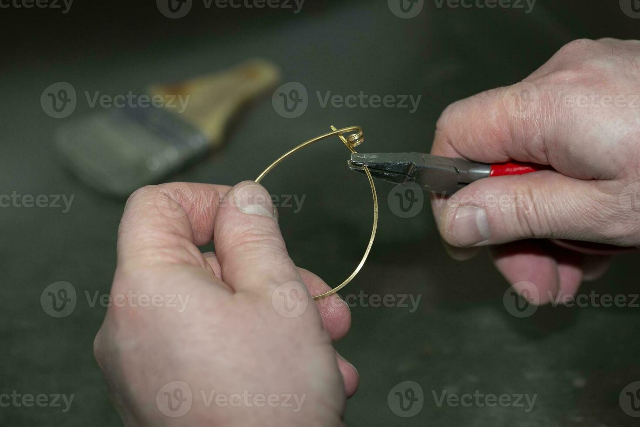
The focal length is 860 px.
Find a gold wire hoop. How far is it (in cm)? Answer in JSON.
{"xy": [350, 146], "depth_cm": 33.2}
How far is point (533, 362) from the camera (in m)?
0.388
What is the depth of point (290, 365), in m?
0.256
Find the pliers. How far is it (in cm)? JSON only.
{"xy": [434, 170], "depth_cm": 32.0}
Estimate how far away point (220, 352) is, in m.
0.250
